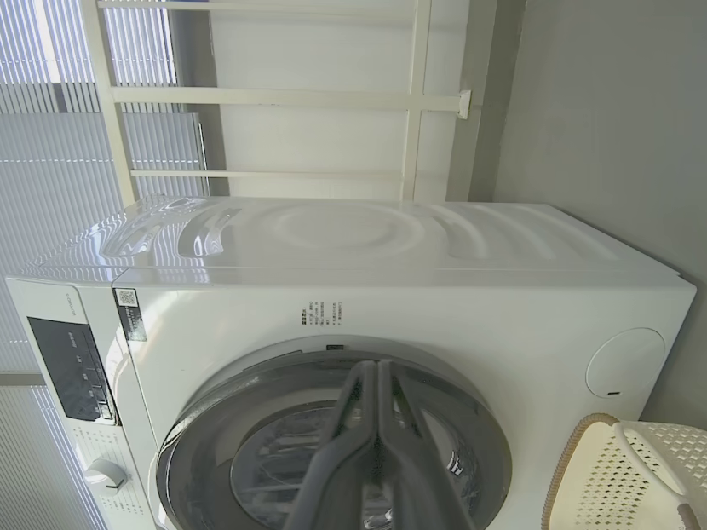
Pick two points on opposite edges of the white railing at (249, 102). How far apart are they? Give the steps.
True size ≈ 92.7 cm
Edges: (100, 102), (469, 102)
Size in the image = 469 − 100 = 369 px
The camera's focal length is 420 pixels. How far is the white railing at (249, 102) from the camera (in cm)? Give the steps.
Depth = focal length × true size / size in the image = 420 × 92.7 / 369 = 105.5 cm
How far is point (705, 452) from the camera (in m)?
0.397
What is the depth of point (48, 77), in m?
1.136
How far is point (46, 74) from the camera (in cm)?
113.4
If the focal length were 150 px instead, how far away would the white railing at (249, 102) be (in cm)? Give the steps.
Depth = focal length × true size / size in the image = 150 × 92.7 / 369 = 37.7 cm
